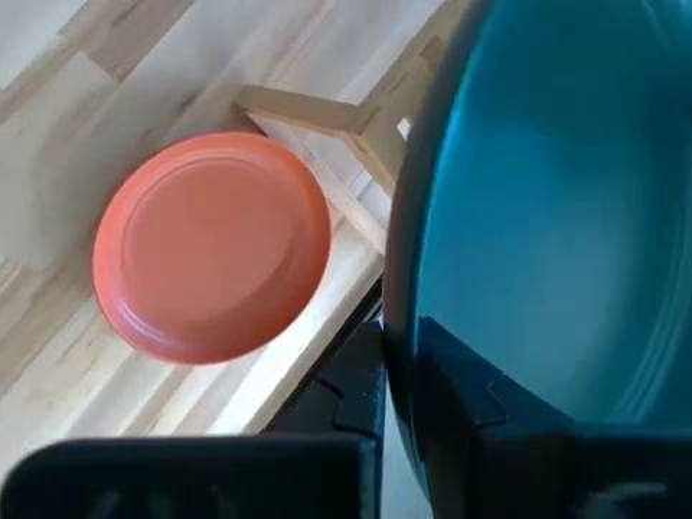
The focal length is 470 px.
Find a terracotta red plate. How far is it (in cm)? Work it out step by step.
Location: (215, 232)
Edges: (94, 247), (329, 247)
Size in the image = 329 - 94 = 235 px
Real size ≈ 19.4 cm
Depth = focal length · real size / size in the image = 470 · 19.4 / 235 = 38.8 cm
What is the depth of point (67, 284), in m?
0.340
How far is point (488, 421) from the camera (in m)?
0.062
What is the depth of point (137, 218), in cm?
34.0
